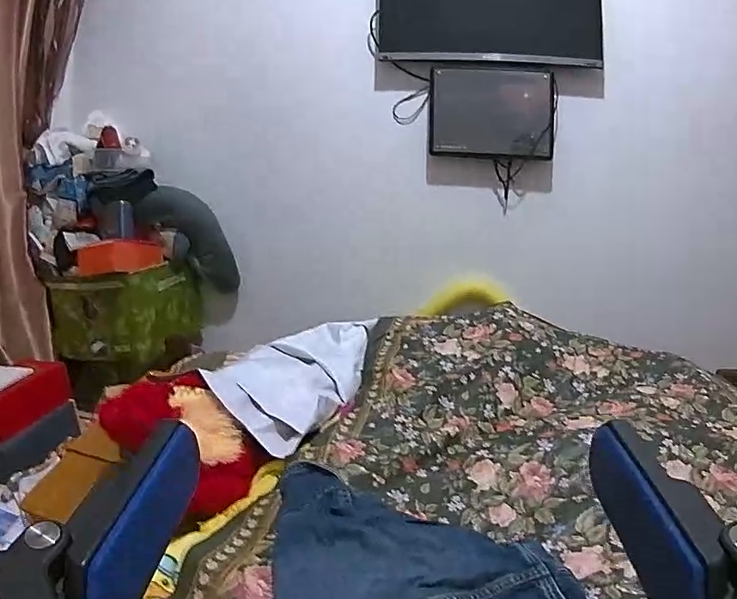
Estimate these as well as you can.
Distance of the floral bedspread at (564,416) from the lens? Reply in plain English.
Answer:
In camera coordinates, the floral bedspread at (564,416) has a depth of 77.3 centimeters.
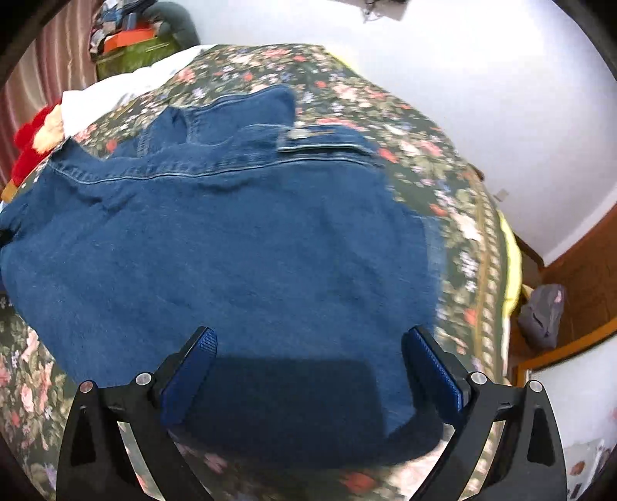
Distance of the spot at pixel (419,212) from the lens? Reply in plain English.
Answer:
In camera coordinates, the spot at pixel (419,212) has a depth of 22.9 centimeters.
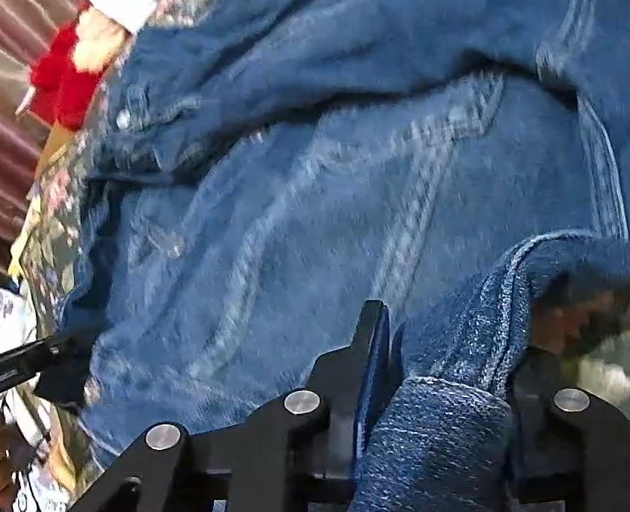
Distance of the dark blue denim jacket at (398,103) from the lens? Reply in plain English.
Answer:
In camera coordinates, the dark blue denim jacket at (398,103) has a depth of 23.2 centimeters.
